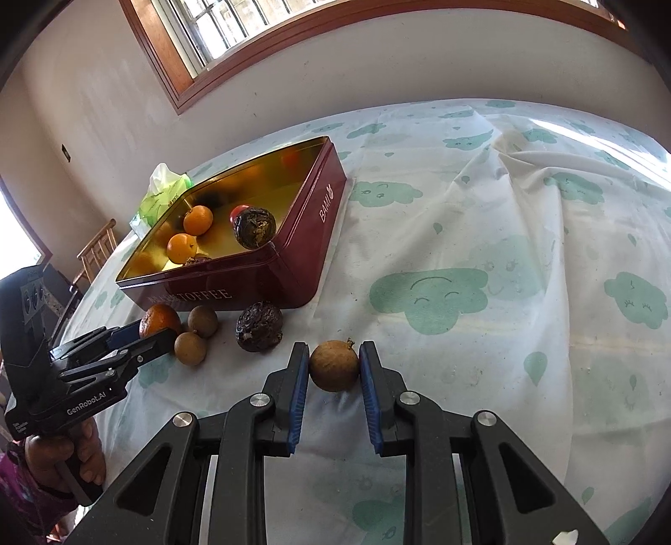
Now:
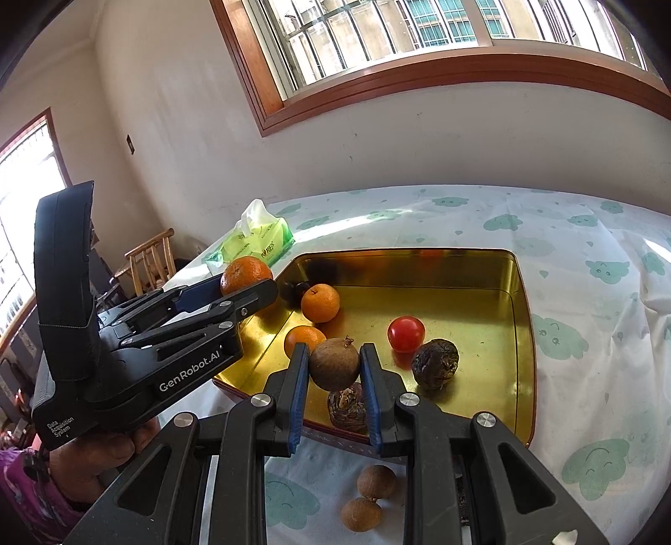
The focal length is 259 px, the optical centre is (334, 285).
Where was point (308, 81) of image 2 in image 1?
[215, 55]
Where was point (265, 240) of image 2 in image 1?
[171, 194]
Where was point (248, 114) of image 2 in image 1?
[163, 97]
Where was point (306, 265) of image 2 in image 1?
[191, 199]
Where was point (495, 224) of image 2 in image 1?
[358, 132]
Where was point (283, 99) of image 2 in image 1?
[193, 76]
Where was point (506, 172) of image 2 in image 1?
[394, 95]
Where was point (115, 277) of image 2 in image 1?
[74, 284]
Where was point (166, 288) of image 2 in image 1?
[108, 262]
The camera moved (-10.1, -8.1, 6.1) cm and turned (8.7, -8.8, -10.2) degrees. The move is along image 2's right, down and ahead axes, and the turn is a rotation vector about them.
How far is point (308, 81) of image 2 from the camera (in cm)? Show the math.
Match in image 1: (215, 55)
Lens distortion: too large to triangulate
Estimated depth ≈ 74.5 cm
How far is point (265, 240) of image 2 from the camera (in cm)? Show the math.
Match in image 1: (171, 194)
Lens distortion: too large to triangulate
Estimated depth ≈ 39.6 cm
